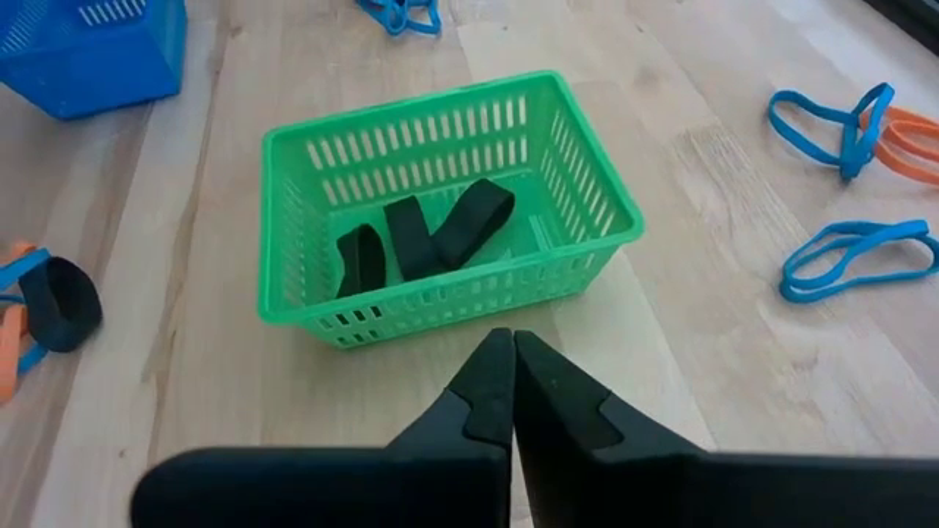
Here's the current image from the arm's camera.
Q: Along the camera's axes (x right, y down, z forward), how many millimetres is the short orange stretch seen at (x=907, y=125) from the gripper's fingertips in x, in y, and in z? Make each value positive if it lies on that axis's positive side of the fingertips.
A: (238, -99, 160)
